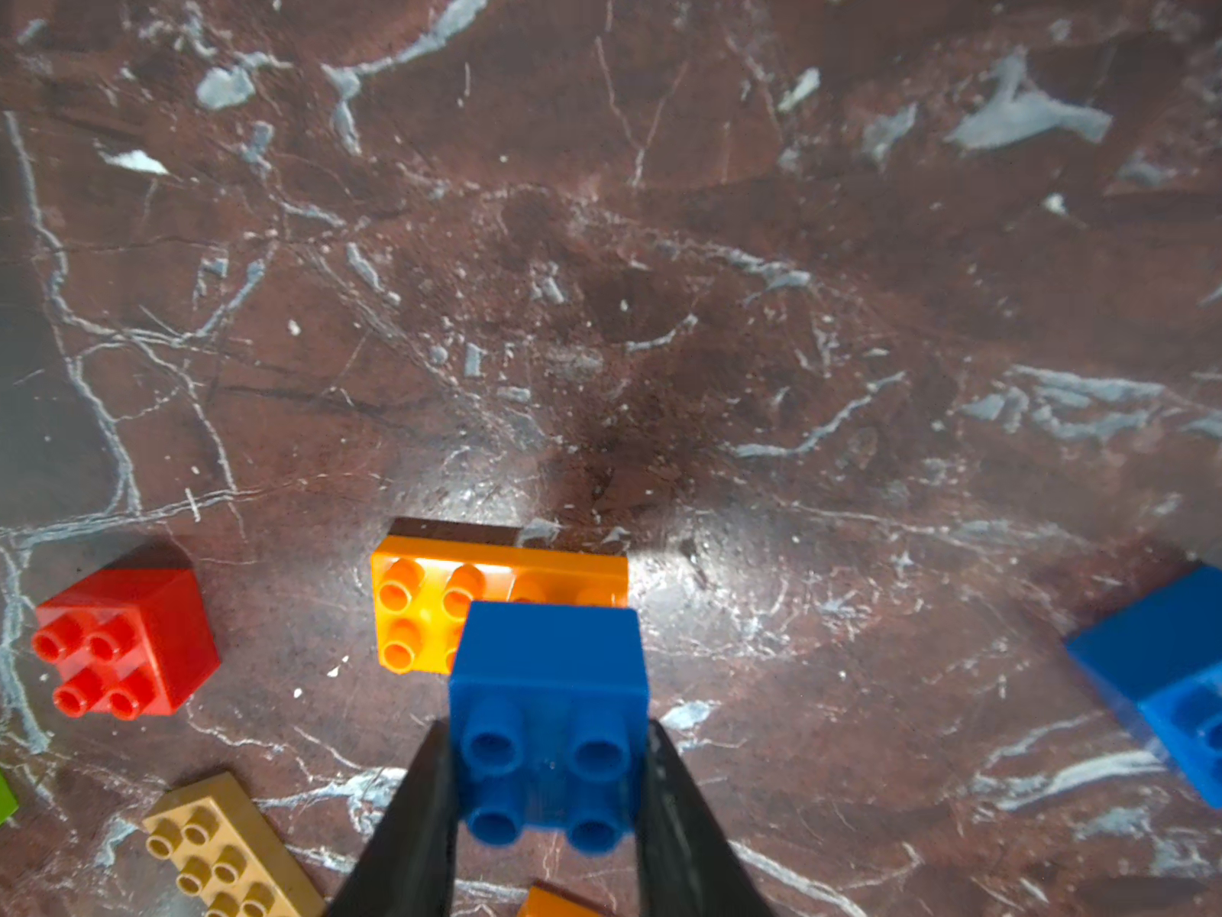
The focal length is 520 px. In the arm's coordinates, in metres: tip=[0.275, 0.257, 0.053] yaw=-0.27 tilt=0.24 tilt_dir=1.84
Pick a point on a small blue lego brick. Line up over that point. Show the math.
Small blue lego brick: pixel (547, 685)
Where the gripper would land: (546, 744)
Offset right in the image ≈ 0.002 m
Offset up in the image ≈ 0.019 m
Image right, in the arm's axes = (cos(yaw), sin(yaw)) = (cos(-0.27), sin(-0.27)) = (0.964, -0.267)
Image up, in the arm's axes = (-sin(yaw), cos(yaw)) = (0.267, 0.964)
Move = offset right × image right + offset up × image up = 0.002 × (0.964, -0.267) + 0.019 × (0.267, 0.964) = (0.007, 0.018) m
New position = tip + move = (0.275, 0.257) + (0.007, 0.018) = (0.282, 0.275) m
Distance to move = √(0.007² + 0.018²) = 0.019 m
Lined up before moving (within 0.02 m)? 0.019 < 0.02, so yes
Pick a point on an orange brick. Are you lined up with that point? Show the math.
Orange brick: pixel (430, 578)
Where the gripper would land: (546, 744)
Offset right in the image ≈ -0.033 m
Offset up in the image ≈ 0.012 m
Image right, in the arm's axes = (cos(yaw), sin(yaw)) = (cos(-0.27), sin(-0.27)) = (0.964, -0.267)
Image up, in the arm's axes = (-sin(yaw), cos(yaw)) = (0.267, 0.964)
Move = offset right × image right + offset up × image up = -0.033 × (0.964, -0.267) + 0.012 × (0.267, 0.964) = (-0.029, 0.020) m
New position = tip + move = (0.275, 0.257) + (-0.029, 0.020) = (0.246, 0.277) m
Distance to move = √((-0.029)² + 0.020²) = 0.035 m
Lined up (within 0.02 m)? 0.035 ≥ 0.02, so no
